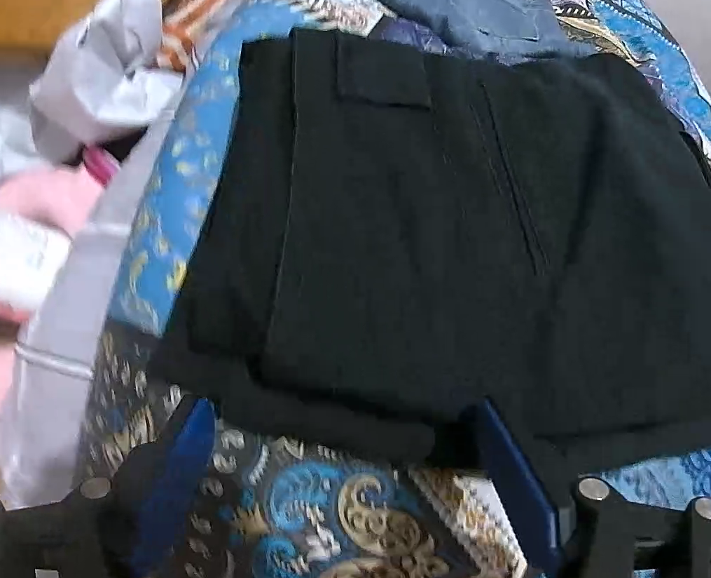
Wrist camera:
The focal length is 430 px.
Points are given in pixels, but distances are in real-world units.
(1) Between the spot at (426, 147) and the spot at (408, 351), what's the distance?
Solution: Approx. 8.5 cm
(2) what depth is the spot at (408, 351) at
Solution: Approx. 12.8 cm
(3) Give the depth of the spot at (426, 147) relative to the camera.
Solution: Approx. 16.5 cm
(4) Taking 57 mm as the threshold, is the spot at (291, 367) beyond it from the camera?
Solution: Yes
